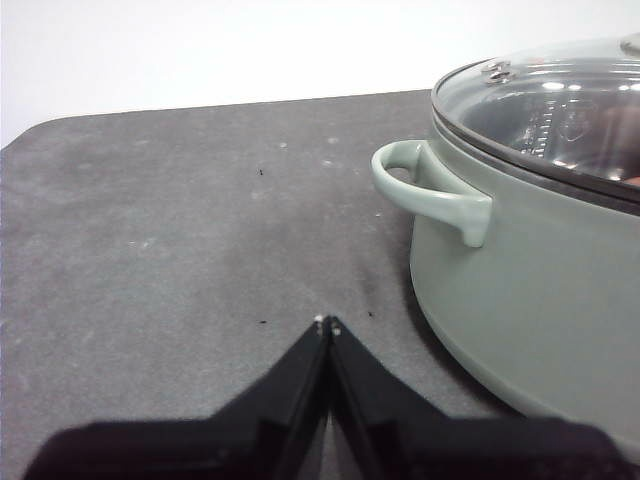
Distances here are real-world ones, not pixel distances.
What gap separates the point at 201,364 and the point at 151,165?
0.334m

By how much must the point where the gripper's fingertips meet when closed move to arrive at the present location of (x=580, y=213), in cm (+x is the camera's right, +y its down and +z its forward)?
(9.0, -3.7, 2.9)

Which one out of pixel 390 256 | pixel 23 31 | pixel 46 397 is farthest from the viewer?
pixel 23 31

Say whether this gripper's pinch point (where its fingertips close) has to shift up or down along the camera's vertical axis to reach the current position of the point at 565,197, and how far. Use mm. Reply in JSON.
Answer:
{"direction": "up", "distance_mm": 42}

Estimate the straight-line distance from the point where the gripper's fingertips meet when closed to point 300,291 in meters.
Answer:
0.202

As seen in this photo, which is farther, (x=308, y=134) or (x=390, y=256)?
(x=308, y=134)

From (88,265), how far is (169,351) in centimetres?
13.2

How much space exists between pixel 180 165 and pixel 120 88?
268 millimetres

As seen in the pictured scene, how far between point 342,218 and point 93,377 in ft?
0.773

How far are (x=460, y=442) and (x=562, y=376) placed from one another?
16.3 centimetres

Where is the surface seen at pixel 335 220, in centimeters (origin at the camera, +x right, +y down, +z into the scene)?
(0.7, -1.9, 41.6)

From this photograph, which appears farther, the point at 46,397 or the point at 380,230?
the point at 380,230

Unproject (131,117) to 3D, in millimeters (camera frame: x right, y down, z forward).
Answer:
(-299, -189, 696)

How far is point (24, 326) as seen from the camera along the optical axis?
1.019 feet

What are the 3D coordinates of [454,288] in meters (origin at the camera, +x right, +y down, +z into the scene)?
(0.064, 0.024, 0.228)

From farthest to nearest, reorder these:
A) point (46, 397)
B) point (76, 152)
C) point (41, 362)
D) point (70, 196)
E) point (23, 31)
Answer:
1. point (23, 31)
2. point (76, 152)
3. point (70, 196)
4. point (41, 362)
5. point (46, 397)

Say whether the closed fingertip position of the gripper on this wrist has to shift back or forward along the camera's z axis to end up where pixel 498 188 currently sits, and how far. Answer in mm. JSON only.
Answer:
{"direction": "forward", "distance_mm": 53}

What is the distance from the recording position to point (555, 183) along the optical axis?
0.165 metres

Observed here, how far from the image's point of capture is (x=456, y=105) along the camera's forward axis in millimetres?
251

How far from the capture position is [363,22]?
704mm

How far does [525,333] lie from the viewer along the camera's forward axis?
19.7 centimetres

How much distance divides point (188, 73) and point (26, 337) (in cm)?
51.8

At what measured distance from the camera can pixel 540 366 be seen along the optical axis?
197 mm

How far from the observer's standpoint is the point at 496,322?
0.683 feet

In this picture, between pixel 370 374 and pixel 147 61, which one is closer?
pixel 370 374

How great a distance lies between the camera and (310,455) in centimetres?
9.7

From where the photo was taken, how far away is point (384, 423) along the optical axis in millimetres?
64
